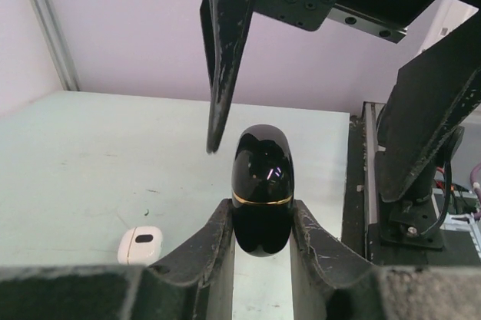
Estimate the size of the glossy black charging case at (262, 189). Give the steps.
True size ≈ 5.2 cm
Endpoints: (262, 124), (262, 255)
Size in pixels = 255 − 124 = 131 px
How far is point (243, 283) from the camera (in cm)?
34.2
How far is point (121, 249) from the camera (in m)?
0.355
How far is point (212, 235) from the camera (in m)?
0.099
